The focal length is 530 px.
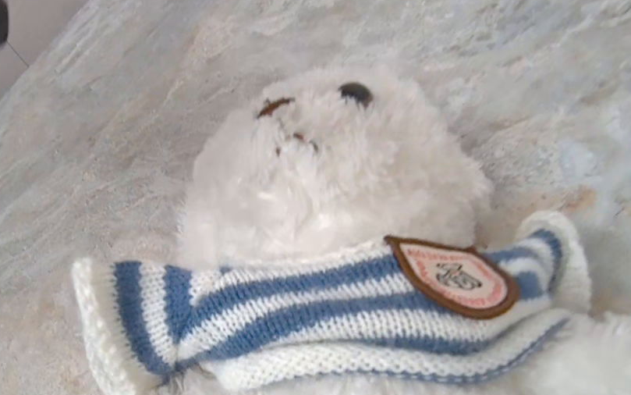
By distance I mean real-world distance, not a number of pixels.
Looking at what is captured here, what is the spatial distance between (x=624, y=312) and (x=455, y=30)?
0.656 ft

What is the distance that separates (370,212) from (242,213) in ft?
0.146

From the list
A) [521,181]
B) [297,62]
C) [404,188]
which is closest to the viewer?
[404,188]

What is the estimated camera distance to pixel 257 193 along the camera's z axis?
182mm

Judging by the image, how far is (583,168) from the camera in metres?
0.266

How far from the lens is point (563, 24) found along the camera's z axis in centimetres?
32.8

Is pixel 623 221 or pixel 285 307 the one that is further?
pixel 623 221

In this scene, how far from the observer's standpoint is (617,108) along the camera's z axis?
0.922 ft

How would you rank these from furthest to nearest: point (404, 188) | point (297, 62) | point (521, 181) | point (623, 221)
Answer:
point (297, 62) → point (521, 181) → point (623, 221) → point (404, 188)

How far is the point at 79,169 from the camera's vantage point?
0.422m

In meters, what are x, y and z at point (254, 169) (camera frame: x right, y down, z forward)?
(-0.023, -0.007, 0.185)

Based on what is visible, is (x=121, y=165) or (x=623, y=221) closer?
(x=623, y=221)

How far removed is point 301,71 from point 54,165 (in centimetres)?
22.5

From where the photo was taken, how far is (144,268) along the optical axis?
0.161 meters

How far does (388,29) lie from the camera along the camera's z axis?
38.4 cm

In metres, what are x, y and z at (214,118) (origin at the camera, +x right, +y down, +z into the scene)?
(-0.078, -0.052, 0.397)

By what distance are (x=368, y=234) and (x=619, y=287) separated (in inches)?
4.83

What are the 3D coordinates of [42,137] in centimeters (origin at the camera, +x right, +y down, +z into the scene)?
(-25.6, -5.0, 47.7)

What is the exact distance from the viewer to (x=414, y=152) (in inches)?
7.79

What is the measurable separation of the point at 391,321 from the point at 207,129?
11.03 inches

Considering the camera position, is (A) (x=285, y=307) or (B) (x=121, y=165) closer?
(A) (x=285, y=307)

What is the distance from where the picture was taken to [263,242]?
17.5cm
